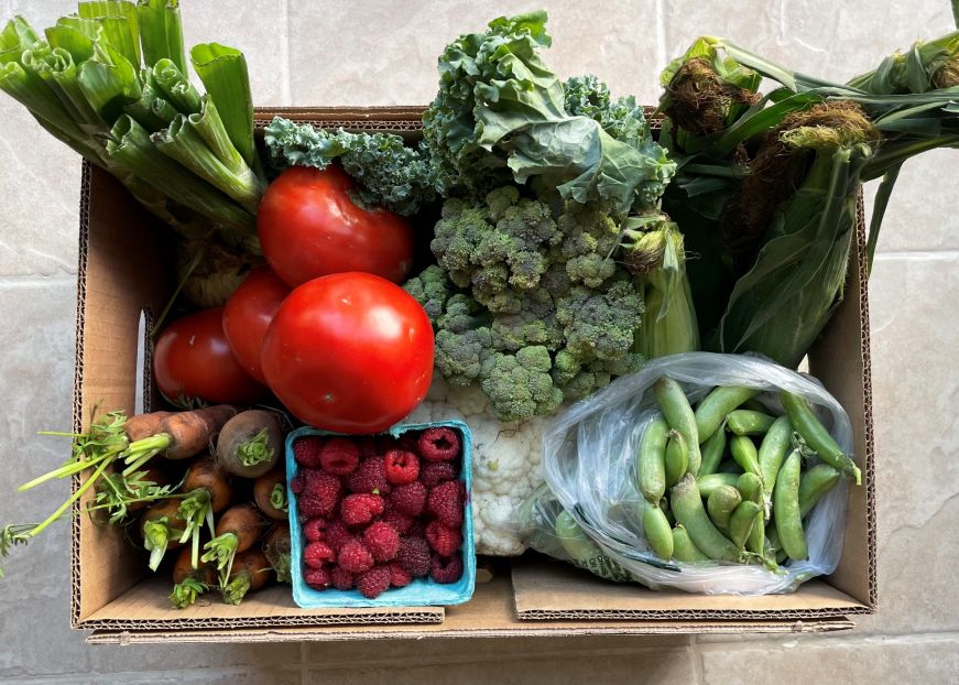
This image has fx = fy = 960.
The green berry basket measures 11.2 centimeters across.
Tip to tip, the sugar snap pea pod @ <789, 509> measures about 6.3 centimeters.
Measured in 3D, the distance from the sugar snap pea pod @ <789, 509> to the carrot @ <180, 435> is 37.3 centimeters.
